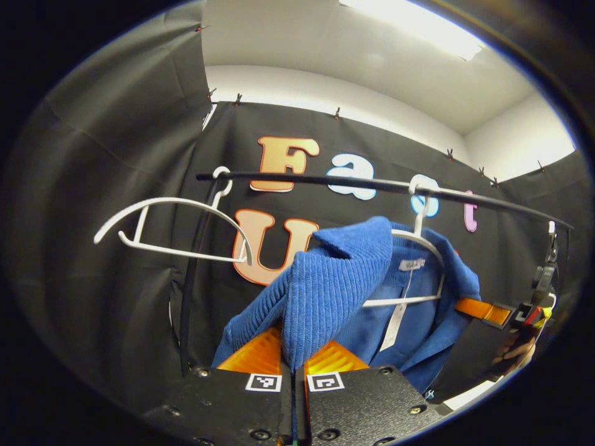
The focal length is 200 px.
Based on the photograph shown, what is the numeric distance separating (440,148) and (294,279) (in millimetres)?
1392

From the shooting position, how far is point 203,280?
72.4cm

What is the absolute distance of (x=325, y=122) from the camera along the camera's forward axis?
0.911 meters

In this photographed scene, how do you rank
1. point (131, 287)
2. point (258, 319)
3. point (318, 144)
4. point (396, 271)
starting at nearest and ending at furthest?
point (258, 319) < point (396, 271) < point (131, 287) < point (318, 144)

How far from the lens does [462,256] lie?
0.744 metres

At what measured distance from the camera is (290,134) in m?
0.871

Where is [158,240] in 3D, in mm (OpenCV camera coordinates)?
(-521, 71, 613)

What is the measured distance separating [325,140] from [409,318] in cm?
88.4

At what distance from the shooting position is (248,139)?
0.856m

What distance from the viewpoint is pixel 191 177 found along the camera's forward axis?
0.758m

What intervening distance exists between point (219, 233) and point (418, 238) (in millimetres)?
718

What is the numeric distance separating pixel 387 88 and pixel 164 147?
2.484 metres

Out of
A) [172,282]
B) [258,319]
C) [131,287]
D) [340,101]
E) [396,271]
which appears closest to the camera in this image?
[258,319]

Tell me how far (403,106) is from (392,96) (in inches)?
8.34

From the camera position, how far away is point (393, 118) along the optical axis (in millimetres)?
1734

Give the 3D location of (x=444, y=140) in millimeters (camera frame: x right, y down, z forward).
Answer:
(1823, -1164, 1750)

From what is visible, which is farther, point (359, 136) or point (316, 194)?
point (359, 136)

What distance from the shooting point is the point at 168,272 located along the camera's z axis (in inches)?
25.55

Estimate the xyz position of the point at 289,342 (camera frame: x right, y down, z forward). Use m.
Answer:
(-0.004, 0.071, 0.086)

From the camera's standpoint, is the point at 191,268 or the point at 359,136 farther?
the point at 359,136

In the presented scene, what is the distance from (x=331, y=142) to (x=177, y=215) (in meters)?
0.781

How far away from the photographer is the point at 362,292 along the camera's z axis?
11.4 cm

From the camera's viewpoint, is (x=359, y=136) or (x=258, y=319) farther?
(x=359, y=136)
